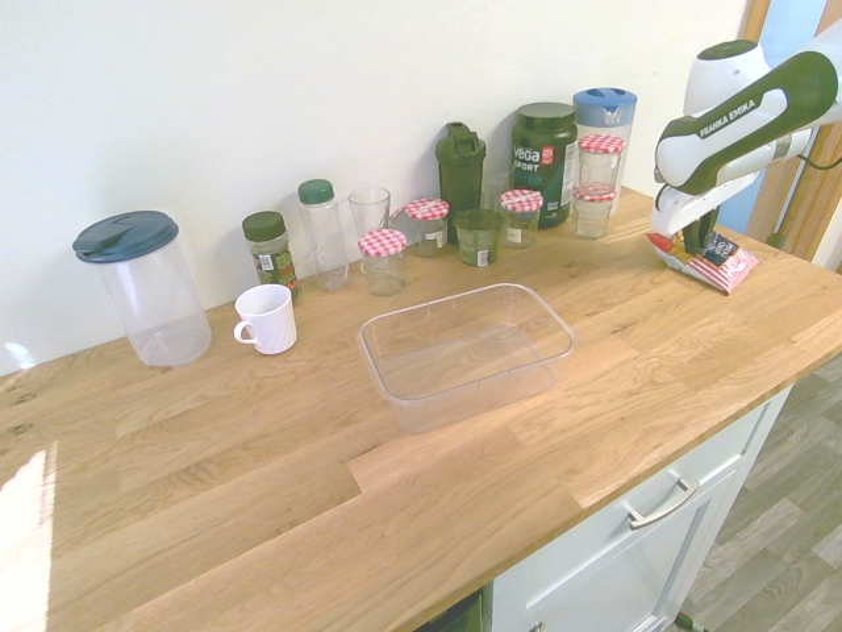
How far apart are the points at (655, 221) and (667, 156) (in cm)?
17.9
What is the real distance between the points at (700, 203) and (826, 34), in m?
0.362
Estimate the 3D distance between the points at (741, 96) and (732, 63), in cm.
15.8
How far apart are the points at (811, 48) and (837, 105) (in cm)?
5.7
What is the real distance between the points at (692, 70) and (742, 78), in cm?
6.7
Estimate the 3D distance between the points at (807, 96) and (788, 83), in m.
0.021
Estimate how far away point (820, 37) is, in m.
0.464
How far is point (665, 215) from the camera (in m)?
0.789
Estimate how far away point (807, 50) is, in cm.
46.9
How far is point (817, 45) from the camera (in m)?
0.461
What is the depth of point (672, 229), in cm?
81.0
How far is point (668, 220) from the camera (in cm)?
79.2
